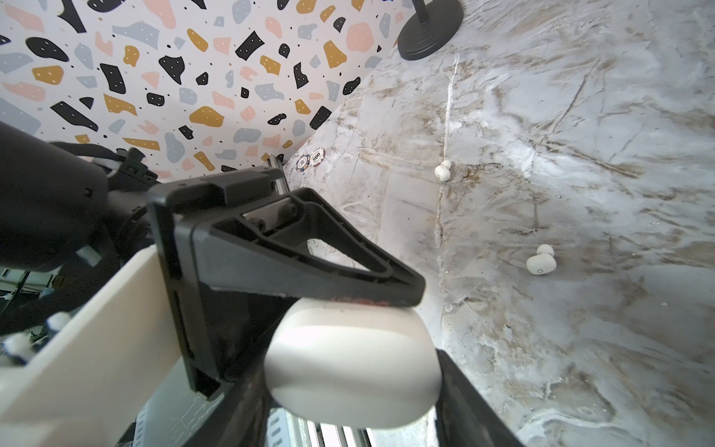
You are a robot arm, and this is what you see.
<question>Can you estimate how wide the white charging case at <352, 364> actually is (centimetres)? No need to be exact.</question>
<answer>4 centimetres</answer>
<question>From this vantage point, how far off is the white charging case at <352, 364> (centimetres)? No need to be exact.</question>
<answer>8 centimetres</answer>
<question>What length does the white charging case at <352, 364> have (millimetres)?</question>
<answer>58 millimetres</answer>
